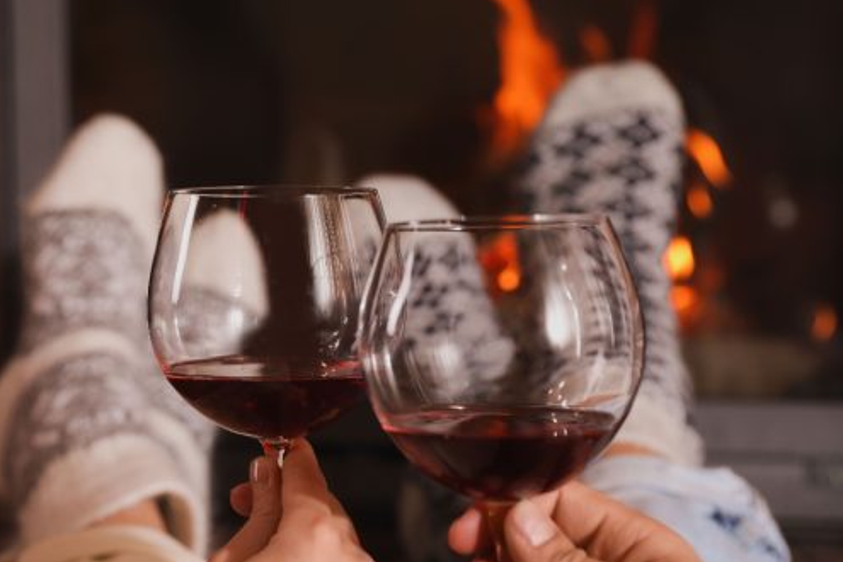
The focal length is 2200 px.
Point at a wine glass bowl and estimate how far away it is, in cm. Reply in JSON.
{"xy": [503, 348], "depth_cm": 85.2}
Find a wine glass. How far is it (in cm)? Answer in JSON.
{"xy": [264, 302], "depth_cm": 92.8}
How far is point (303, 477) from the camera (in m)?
0.87
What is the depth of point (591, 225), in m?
0.82
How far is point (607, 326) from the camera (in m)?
0.83
